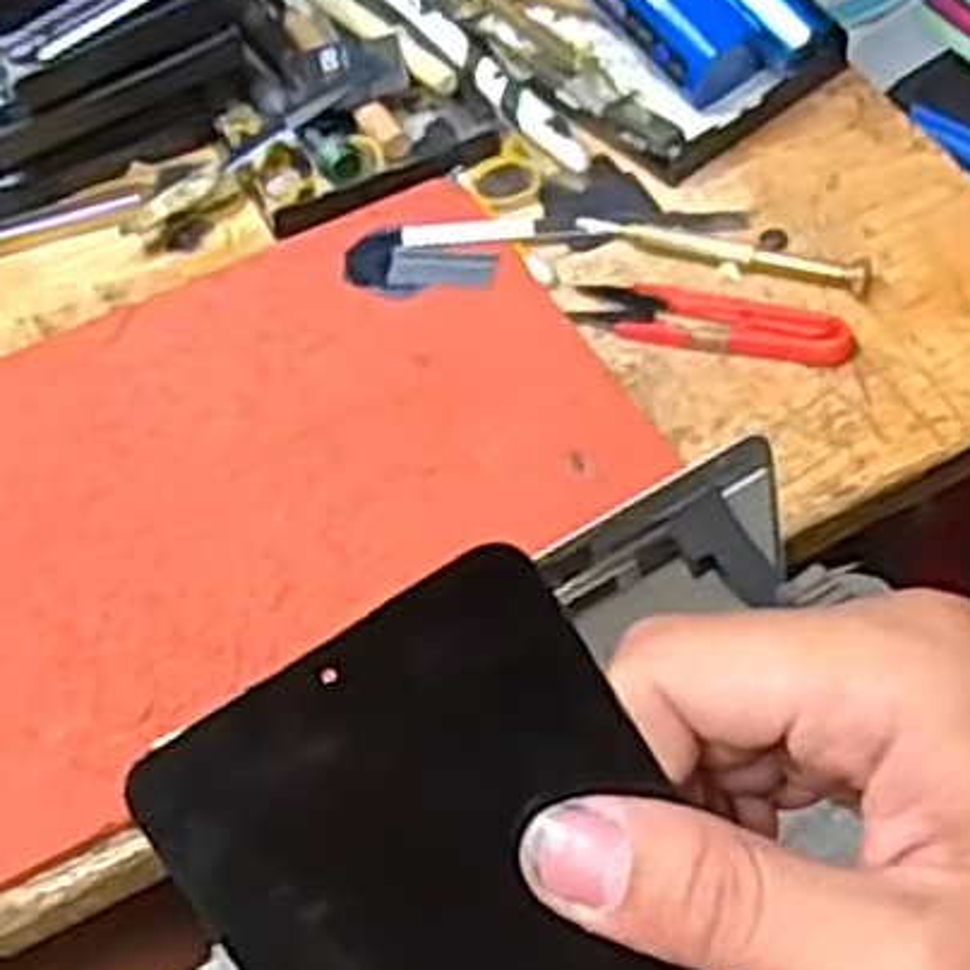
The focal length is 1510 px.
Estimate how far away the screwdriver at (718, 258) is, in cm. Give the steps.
Edges: (600, 231), (873, 281)
Real size parallel to the image plane ≈ 10.3 cm
Size in the image = √((873 − 600)² + (281 − 231)²) = 278 px
Depth = focal length × real size / size in the image = 1510 × 10.3 / 278 = 55.9 cm
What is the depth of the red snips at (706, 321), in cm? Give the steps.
Edges: (557, 301), (858, 342)
Real size parallel to the image plane ≈ 11.0 cm
Size in the image = √((858 − 557)² + (342 − 301)²) = 304 px
Depth = focal length × real size / size in the image = 1510 × 11.0 / 304 = 54.6 cm
